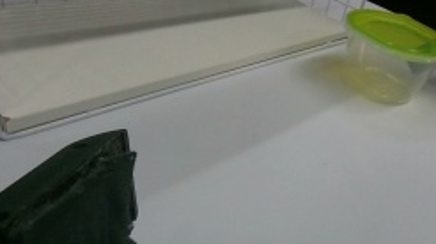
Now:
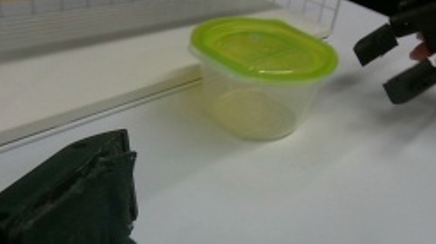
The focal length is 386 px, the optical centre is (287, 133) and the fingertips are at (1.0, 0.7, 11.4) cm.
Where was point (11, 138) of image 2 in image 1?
[45, 120]
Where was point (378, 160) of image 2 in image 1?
[402, 155]
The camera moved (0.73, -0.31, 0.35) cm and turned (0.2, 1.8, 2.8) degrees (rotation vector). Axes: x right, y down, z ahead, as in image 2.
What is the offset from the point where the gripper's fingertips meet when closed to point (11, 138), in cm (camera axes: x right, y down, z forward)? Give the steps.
Match in image 1: (45, 120)
Lens distortion: small, but the shift is too small to rely on once the turn is undone
Depth by eye: about 22.9 cm
Right of the camera = (x - centre x) * depth / focal length = (11 - 287) * 22.9 / 386 = -16.4 cm
Down from the camera = (y - centre y) * depth / focal length = (138 - 133) * 22.9 / 386 = 0.3 cm
From the fingertips = (right, down, depth) - fingertips = (-16.4, 0.3, 22.9) - (1.0, 0.7, 11.4) = (-17.4, -0.4, 11.5) cm
Between the fingers? no
